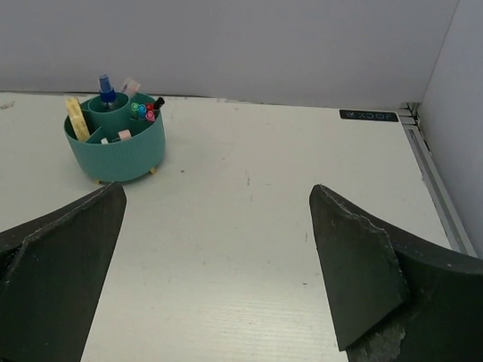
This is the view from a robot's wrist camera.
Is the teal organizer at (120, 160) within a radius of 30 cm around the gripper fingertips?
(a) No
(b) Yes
a
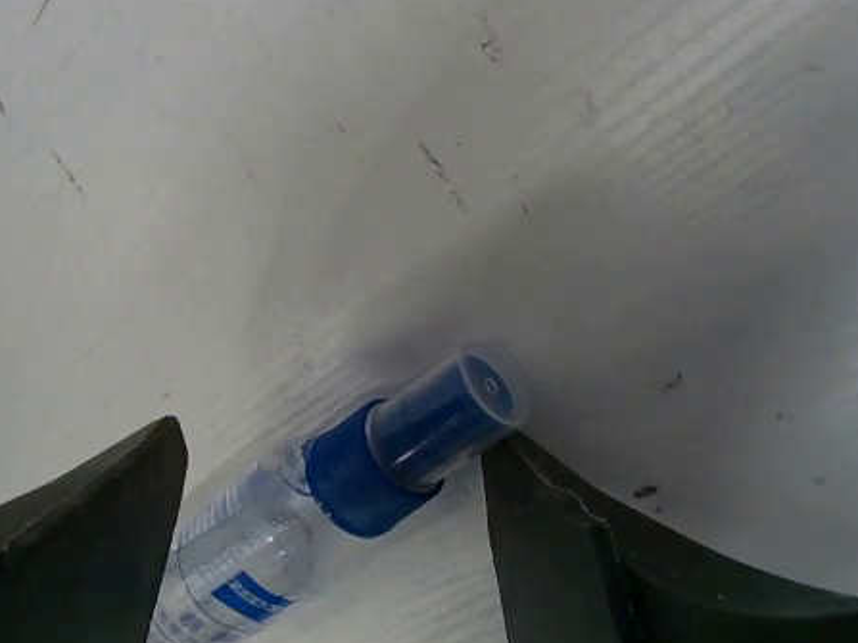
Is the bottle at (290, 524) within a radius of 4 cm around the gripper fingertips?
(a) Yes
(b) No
a
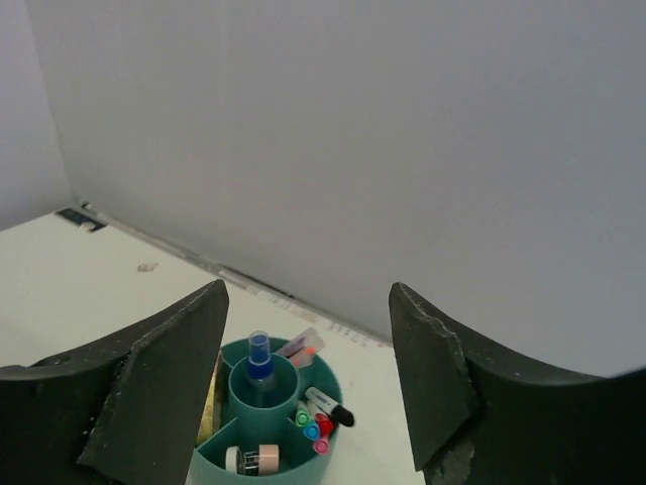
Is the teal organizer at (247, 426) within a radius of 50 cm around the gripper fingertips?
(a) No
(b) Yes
b
